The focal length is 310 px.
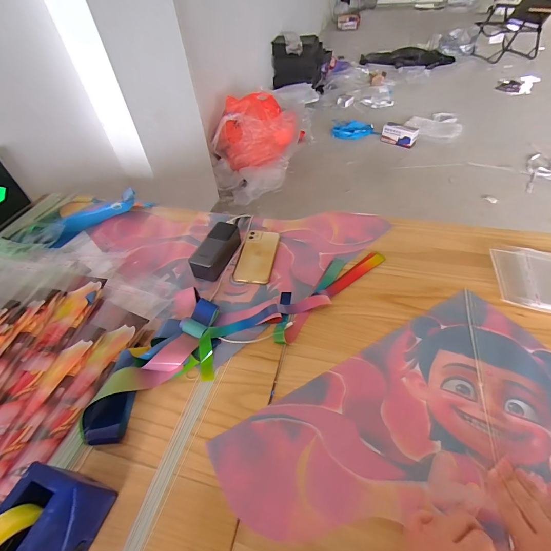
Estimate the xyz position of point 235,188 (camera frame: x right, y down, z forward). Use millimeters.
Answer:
(-219, -475, 1682)

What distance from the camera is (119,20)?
88.4 centimetres

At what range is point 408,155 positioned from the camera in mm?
1826

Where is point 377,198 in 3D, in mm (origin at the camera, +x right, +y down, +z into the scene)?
(548, -411, 1659)

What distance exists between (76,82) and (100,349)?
914mm

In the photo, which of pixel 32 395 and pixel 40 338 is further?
pixel 40 338

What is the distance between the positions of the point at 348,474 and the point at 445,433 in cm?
14.5

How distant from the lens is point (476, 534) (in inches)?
11.93

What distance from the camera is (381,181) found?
1.724 meters

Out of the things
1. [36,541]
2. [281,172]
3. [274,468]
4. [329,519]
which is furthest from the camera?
[281,172]

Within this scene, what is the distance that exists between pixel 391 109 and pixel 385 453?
246.6 centimetres

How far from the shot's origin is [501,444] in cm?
40.4

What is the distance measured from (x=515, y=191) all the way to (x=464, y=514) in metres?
1.715

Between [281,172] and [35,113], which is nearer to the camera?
[35,113]

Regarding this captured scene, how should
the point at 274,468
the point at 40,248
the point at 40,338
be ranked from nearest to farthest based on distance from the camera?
the point at 274,468 < the point at 40,338 < the point at 40,248

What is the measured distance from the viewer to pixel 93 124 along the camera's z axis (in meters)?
1.033

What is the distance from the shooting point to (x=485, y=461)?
1.291 ft

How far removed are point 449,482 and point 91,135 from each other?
1.310 meters

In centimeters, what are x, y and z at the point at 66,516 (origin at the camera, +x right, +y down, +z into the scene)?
(-21.4, 24.8, 31.9)

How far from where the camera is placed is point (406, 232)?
0.689 m

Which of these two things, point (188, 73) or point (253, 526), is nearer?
point (253, 526)

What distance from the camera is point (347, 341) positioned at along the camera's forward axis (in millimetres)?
530

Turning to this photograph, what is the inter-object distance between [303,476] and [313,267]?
366mm
